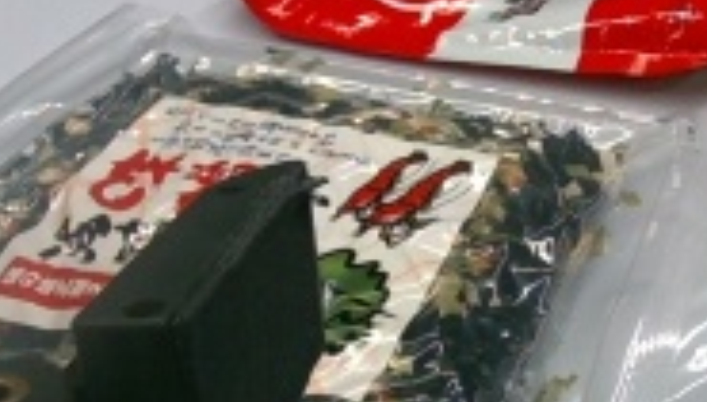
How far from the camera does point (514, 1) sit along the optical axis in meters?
0.345

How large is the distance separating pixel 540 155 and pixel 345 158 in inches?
2.35

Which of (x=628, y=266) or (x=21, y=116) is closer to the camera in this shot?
(x=628, y=266)

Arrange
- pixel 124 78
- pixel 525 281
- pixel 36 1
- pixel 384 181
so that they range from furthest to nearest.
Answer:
pixel 36 1 → pixel 124 78 → pixel 384 181 → pixel 525 281

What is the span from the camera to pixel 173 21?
0.353m

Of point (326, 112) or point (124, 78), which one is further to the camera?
point (124, 78)

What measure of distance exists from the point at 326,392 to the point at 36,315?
0.082m

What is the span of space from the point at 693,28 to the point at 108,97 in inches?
7.97

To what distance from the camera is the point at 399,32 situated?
13.29 inches

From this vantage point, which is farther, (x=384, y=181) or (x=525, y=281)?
(x=384, y=181)

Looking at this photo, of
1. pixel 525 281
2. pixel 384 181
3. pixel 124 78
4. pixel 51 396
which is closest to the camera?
pixel 51 396

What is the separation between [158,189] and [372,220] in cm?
6.6

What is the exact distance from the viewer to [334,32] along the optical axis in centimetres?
34.3

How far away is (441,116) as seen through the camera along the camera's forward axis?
0.276 meters

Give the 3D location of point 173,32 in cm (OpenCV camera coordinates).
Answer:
(-6.6, -6.4, 34.3)

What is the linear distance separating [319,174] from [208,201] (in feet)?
0.507

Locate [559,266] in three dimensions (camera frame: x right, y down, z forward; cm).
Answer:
(5.5, 1.7, 21.8)

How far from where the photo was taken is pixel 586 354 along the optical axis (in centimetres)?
19.7

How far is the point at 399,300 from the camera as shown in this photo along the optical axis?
8.28 inches

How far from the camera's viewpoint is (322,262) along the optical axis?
226 mm

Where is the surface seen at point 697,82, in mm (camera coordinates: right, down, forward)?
(126, -45, 290)

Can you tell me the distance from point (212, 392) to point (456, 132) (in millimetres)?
197

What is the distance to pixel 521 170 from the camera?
0.247 m
